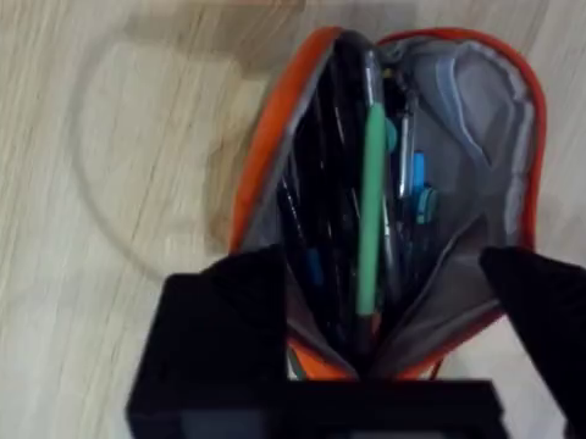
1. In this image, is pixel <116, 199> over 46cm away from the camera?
No
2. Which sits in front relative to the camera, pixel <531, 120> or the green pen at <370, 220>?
pixel <531, 120>
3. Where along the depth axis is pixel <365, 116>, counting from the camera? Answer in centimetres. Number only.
23.0
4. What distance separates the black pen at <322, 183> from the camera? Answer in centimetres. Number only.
24.5
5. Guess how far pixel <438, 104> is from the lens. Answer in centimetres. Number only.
23.0
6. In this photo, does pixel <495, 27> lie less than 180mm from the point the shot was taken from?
No
